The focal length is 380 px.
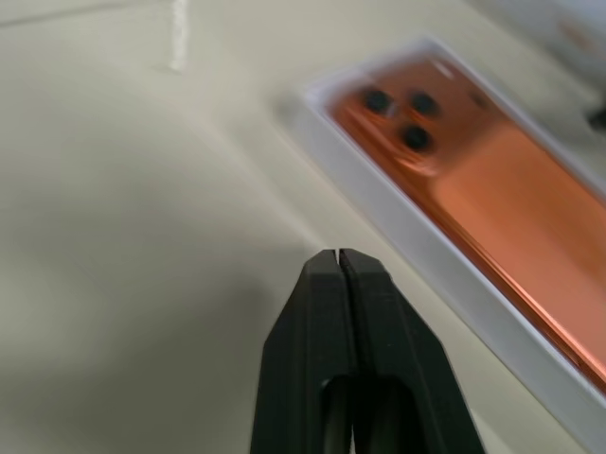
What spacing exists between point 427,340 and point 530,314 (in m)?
0.075

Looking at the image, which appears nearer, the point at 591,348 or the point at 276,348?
the point at 276,348

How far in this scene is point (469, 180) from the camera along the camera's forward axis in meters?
0.136

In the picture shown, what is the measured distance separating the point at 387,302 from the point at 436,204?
71 millimetres

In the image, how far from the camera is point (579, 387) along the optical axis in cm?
11.4

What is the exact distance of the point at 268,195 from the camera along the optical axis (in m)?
0.133

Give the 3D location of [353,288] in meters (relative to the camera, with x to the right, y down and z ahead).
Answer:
(0.010, 0.012, 0.073)

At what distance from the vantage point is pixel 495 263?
12.1cm

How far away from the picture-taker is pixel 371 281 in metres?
0.073

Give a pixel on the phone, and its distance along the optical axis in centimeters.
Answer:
(491,181), 13.9 centimeters

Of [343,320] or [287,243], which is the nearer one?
[343,320]

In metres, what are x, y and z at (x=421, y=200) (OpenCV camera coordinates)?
(0.040, -0.009, 0.127)

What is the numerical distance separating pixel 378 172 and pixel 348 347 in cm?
8.1

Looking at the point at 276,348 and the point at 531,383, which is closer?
the point at 276,348

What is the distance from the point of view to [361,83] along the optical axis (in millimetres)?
145

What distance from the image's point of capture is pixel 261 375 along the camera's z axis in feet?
0.191

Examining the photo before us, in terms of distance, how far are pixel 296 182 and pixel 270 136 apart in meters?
0.023

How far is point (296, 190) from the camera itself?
0.138 m
